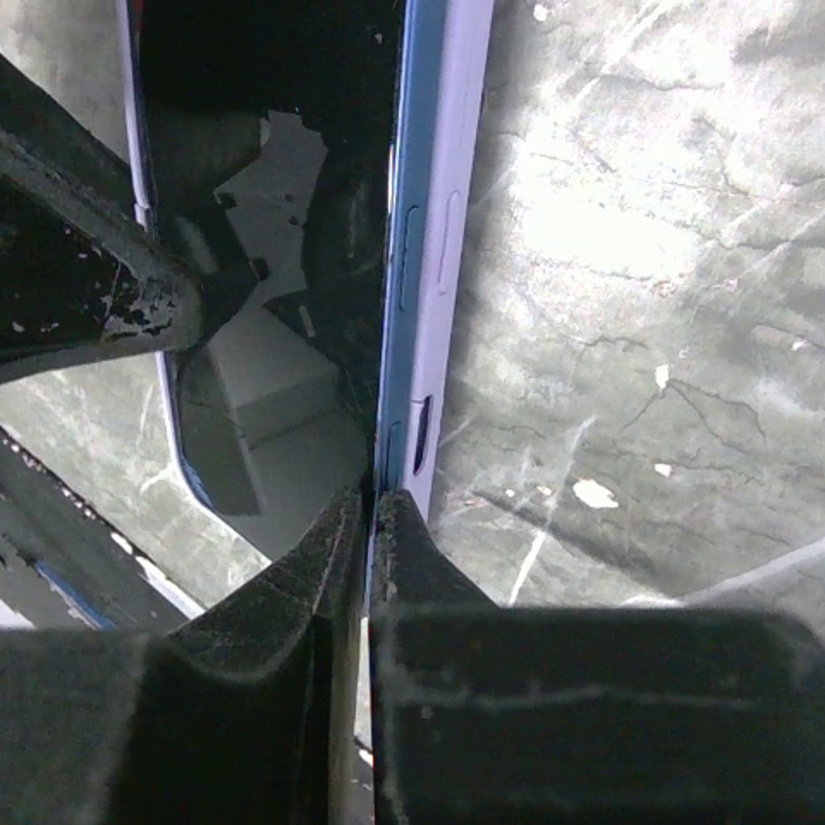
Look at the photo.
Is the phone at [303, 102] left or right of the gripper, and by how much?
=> left: 1.3 centimeters
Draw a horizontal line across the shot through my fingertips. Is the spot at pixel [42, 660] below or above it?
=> below
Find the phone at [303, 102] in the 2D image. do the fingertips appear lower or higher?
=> lower
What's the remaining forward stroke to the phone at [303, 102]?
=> 4.5 centimeters
